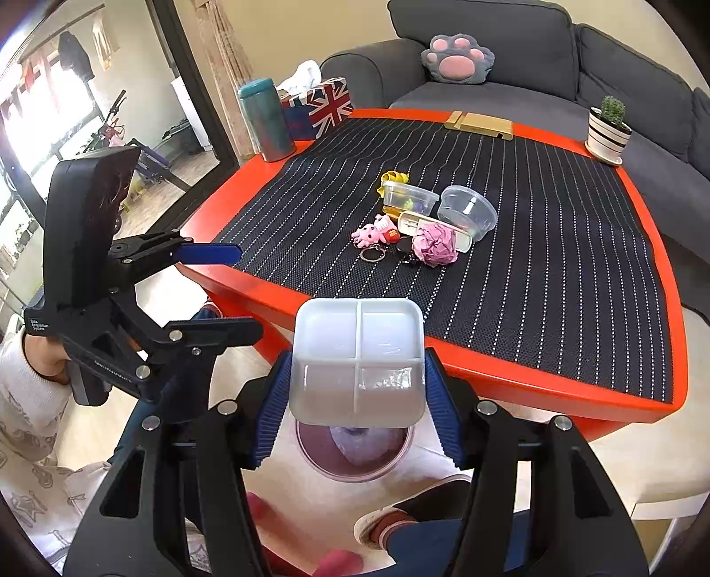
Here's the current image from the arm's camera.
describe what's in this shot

A black gripper with blue pads holds a white divided tray over a bin, next to a red-edged table with small items on a dark striped mat, with a grey sofa behind.

Depth order question: does the pink bin near column 356, row 456 come after the white four-compartment plastic tray near column 357, row 354 going away from the camera? (Y/N)

Y

What's the difference between how far the spot at column 217, row 162 is and how far the spot at column 489, row 260 is from the camera? (Unit: m)

1.510

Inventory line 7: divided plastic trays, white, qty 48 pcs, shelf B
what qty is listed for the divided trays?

48 pcs

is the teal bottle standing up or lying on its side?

The teal bottle is standing upright.

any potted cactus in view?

Yes, in a striped pot.

